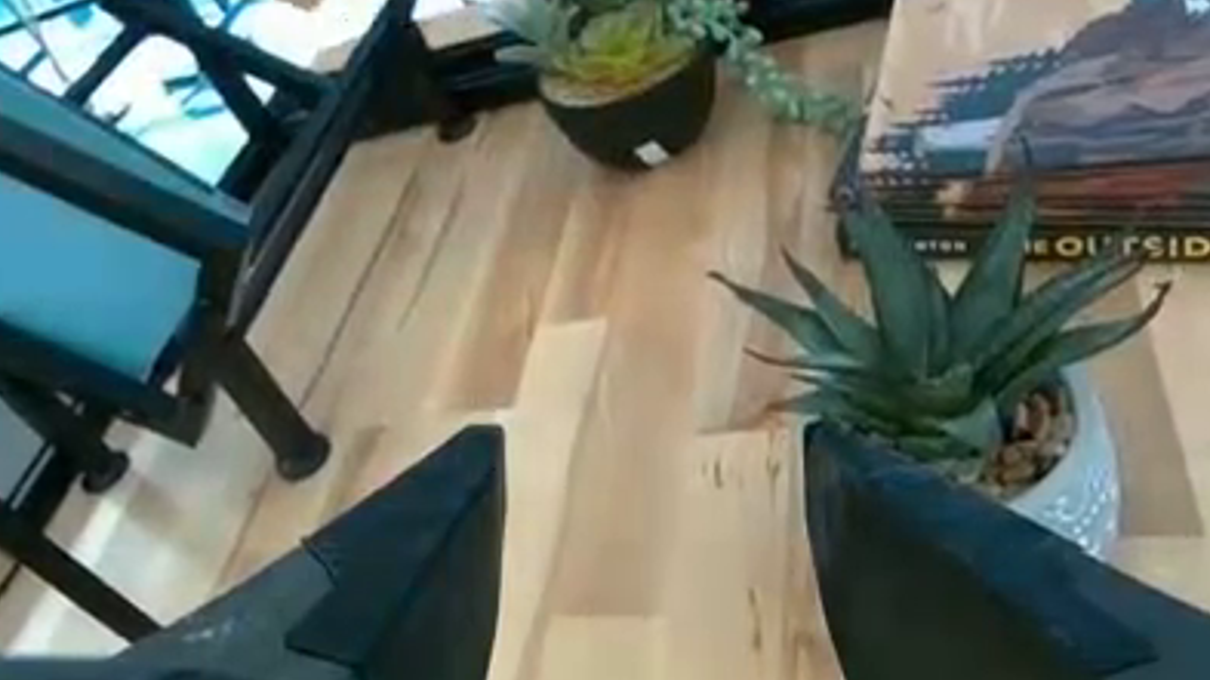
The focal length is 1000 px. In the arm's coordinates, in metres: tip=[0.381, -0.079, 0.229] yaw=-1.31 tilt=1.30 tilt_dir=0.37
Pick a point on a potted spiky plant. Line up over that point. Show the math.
Potted spiky plant: at (949, 352)
Going straight down, the gripper lands: below the image
Offset right in the image ≈ 0.063 m
Offset up in the image ≈ 0.154 m
Image right, in the arm's axes = (cos(yaw), sin(yaw)) = (cos(-1.31), sin(-1.31)) = (0.258, -0.966)
Image up, in the arm's axes = (-sin(yaw), cos(yaw)) = (0.966, 0.258)
Move = offset right × image right + offset up × image up = 0.063 × (0.258, -0.966) + 0.154 × (0.966, 0.258) = (0.165, -0.021) m
Goal = tip + move = (0.381, -0.079) + (0.165, -0.021) = (0.546, -0.100) m
Distance to move = √(0.165² + (-0.021)²) = 0.166 m
Lined up to begin with (within 0.02 m)? 0.166 ≥ 0.02, so no
